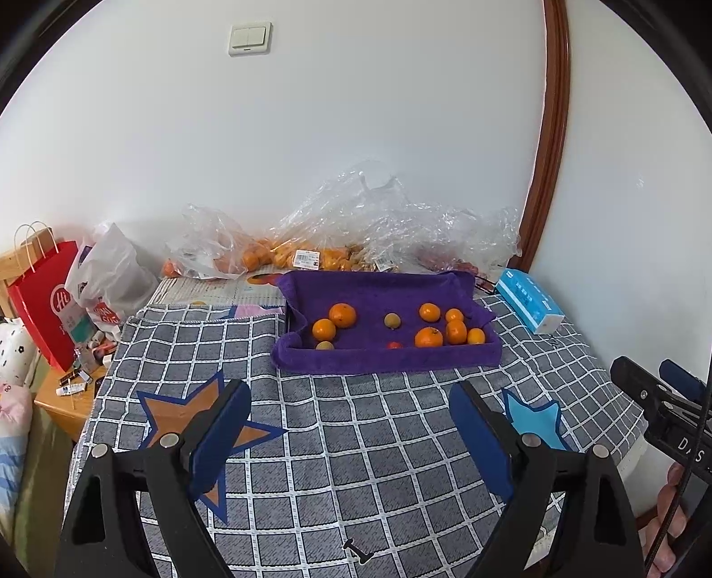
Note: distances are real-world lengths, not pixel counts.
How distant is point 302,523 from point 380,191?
615mm

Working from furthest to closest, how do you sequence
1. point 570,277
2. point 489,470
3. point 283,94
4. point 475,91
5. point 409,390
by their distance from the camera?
1. point 570,277
2. point 475,91
3. point 283,94
4. point 409,390
5. point 489,470

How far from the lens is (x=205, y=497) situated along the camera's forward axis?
180mm

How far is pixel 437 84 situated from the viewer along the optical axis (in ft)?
1.622

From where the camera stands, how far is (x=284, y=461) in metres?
0.233

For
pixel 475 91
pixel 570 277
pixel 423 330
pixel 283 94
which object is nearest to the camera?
pixel 423 330

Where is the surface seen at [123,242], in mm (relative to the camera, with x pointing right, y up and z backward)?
(-506, 114, -439)

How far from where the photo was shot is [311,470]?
0.229m

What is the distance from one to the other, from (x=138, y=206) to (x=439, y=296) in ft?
2.402

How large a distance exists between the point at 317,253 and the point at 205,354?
301 millimetres

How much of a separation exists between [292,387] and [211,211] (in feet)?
1.013

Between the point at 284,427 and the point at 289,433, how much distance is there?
0.033ft

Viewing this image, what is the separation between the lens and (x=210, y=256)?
0.455 m

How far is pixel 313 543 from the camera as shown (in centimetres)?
16.5

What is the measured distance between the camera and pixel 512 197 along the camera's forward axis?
0.682 metres

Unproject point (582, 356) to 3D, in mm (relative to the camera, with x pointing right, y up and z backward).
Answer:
(466, -126, -412)

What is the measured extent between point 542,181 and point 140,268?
3.554ft

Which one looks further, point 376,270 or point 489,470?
point 376,270

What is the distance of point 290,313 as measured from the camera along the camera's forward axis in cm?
41.7

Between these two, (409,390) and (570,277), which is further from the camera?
(570,277)

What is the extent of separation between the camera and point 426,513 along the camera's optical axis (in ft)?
0.654

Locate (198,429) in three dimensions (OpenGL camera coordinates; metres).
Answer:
(-0.049, -0.043, -0.068)

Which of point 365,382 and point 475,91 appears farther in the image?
point 475,91
